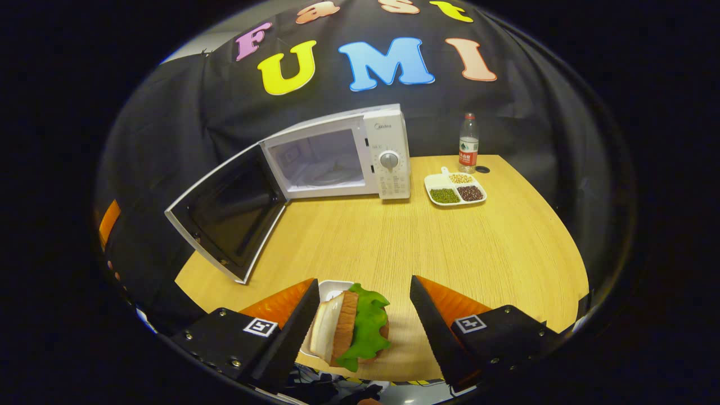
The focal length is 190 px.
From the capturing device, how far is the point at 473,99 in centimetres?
50.1

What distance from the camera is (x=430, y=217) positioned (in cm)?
39.2

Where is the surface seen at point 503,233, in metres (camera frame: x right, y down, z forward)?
(0.299, 0.063, 0.293)

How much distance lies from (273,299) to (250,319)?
35mm

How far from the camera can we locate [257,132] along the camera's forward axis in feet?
2.379

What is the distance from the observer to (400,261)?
1.037 feet

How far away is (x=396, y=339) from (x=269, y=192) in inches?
20.24

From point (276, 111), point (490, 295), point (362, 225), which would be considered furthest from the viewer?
point (276, 111)

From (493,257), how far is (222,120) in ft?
4.073

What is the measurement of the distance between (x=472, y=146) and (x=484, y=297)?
46.6 centimetres

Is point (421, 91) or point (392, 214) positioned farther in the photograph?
point (421, 91)

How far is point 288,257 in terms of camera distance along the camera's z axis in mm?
378

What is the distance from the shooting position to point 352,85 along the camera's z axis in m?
0.572

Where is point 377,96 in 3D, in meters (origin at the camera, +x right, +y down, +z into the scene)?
(0.059, -0.493, 0.590)

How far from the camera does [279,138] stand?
1.332 feet

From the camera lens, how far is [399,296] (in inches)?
10.17

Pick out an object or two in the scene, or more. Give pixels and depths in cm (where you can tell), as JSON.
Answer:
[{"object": "wooden table", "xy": [394, 247], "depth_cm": 34.8}, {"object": "water bottle", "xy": [468, 141]}, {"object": "divided snack tray", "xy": [454, 189], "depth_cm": 43.0}, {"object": "small white dish", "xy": [332, 289], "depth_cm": 25.9}, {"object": "sandwich", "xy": [351, 329]}]

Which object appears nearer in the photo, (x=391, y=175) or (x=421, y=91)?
(x=391, y=175)
